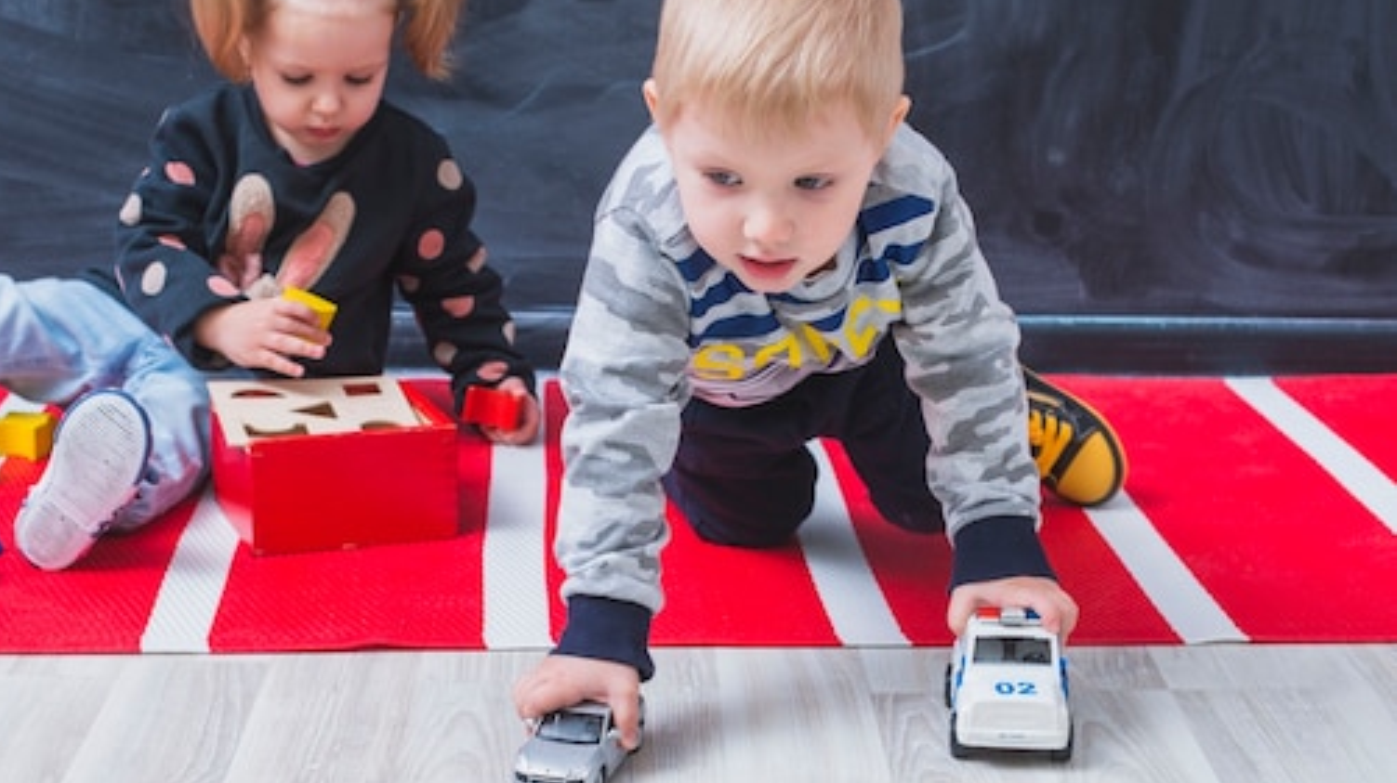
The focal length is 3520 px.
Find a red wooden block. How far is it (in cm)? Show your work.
Location: (336, 477)
Edges: (213, 469), (455, 486)
Size in pixels = sqrt((455 - 213)^2 + (486 - 469)^2) = 243 px
Physical size: about 16.2 cm
Depth = focal length * physical size / size in pixels = 3520 * 16.2 / 243 = 234.7 cm
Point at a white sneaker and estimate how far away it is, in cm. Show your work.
Location: (85, 480)
Edges: (37, 564), (129, 397)
Size in pixels = sqrt((129 - 37)^2 + (564 - 397)^2) = 191 px
Physical size: about 12.4 cm
Depth = focal length * physical size / size in pixels = 3520 * 12.4 / 191 = 228.5 cm
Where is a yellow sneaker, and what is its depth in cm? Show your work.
Location: (1072, 444)
Edges: (1024, 369), (1105, 500)
Size in pixels = sqrt((1105 - 1024)^2 + (500 - 369)^2) = 154 px
Physical size: about 10.5 cm
Depth = focal length * physical size / size in pixels = 3520 * 10.5 / 154 = 240.0 cm
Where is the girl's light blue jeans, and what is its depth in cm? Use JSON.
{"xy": [20, 360], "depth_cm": 258.4}
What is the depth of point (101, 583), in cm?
228.9
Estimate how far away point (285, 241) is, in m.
2.526
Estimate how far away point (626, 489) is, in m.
2.089
